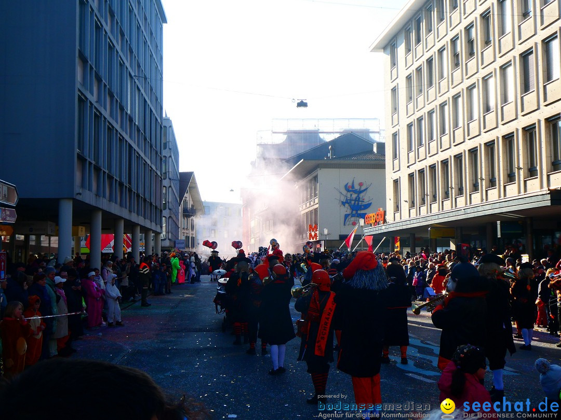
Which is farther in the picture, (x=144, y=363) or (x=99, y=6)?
(x=99, y=6)

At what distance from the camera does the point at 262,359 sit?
1002cm

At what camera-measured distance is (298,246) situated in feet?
226

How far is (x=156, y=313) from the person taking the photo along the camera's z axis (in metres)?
17.8

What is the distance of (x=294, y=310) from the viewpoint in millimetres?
17828

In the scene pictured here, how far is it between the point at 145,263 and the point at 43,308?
11170 millimetres

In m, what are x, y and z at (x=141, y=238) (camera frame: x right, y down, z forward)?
(-12.40, 2.57, 51.75)

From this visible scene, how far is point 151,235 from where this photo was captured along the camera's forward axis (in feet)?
131

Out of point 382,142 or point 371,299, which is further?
point 382,142

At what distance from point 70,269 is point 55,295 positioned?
1.73 m

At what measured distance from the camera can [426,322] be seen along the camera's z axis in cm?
1578

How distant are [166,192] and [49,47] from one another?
35.5m

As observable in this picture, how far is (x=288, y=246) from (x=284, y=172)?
35.0 ft

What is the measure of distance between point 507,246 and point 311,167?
3927 centimetres

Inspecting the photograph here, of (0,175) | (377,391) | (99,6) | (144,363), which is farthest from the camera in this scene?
(99,6)

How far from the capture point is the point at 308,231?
62438 millimetres

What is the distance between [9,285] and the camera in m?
9.51

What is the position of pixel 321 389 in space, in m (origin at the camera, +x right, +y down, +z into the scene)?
(0.48, 2.12, 6.86)

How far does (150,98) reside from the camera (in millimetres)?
35406

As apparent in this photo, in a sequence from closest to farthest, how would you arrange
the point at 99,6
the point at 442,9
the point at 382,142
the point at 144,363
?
the point at 144,363, the point at 99,6, the point at 442,9, the point at 382,142

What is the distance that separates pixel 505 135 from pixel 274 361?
19.0m

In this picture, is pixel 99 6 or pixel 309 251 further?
pixel 309 251

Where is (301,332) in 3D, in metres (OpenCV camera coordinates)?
(0.25, 1.52, 7.19)
